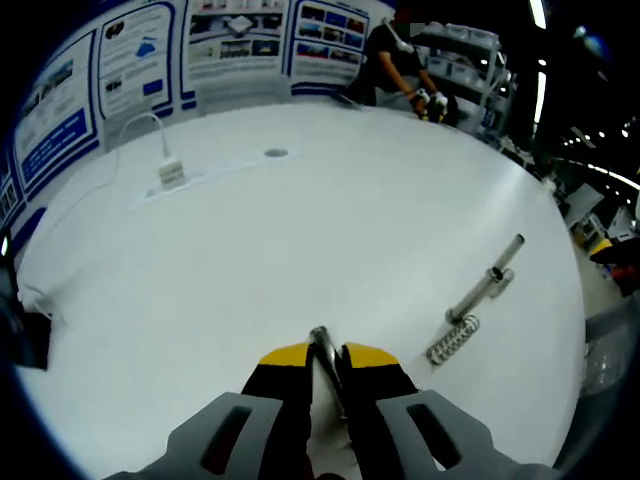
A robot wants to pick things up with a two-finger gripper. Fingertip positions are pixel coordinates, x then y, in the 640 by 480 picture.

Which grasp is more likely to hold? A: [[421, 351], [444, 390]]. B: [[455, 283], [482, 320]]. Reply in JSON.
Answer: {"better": "B", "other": "slips"}

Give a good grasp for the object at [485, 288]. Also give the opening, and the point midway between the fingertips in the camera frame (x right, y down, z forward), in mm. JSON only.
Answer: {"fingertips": [[448, 311], [495, 298]], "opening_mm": 56, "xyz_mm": [109, 42, 120]}

